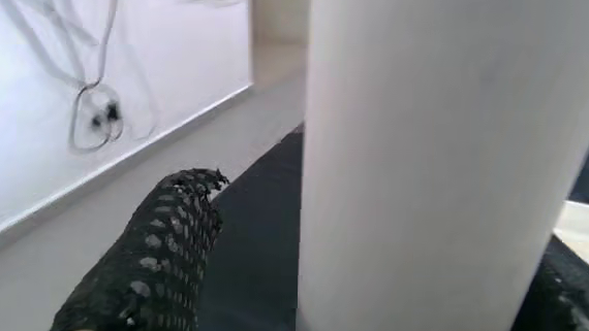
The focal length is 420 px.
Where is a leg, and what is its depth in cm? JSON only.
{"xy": [436, 150], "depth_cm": 4.8}
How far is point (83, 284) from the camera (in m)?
0.062
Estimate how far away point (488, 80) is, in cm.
4.3
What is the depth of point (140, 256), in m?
0.064
